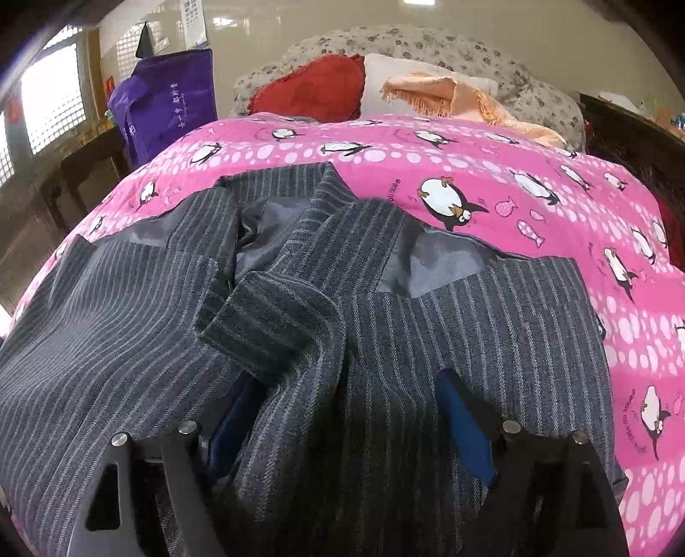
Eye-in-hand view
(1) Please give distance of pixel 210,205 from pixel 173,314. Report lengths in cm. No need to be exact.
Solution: 9 centimetres
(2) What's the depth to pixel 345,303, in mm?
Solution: 127 millimetres
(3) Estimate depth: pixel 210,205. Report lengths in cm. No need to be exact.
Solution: 17 centimetres
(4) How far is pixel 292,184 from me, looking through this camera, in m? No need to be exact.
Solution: 0.19 metres
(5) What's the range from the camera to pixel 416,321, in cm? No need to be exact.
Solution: 12 centimetres
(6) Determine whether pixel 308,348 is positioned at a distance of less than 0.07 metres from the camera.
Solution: Nope
